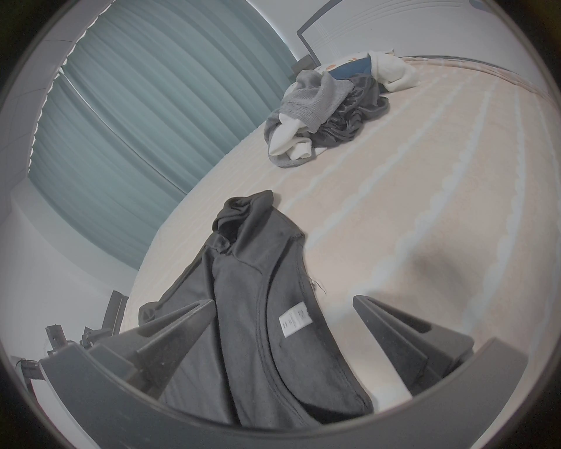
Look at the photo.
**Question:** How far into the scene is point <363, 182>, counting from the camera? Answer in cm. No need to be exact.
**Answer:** around 17 centimeters

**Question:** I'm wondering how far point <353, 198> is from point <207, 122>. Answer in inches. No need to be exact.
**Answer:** around 59 inches

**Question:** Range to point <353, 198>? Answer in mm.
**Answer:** around 165 millimeters

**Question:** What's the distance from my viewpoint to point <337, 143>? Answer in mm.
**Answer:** around 238 millimeters

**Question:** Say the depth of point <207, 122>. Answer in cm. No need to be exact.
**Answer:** around 113 centimeters

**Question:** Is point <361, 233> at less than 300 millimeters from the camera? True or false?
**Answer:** true

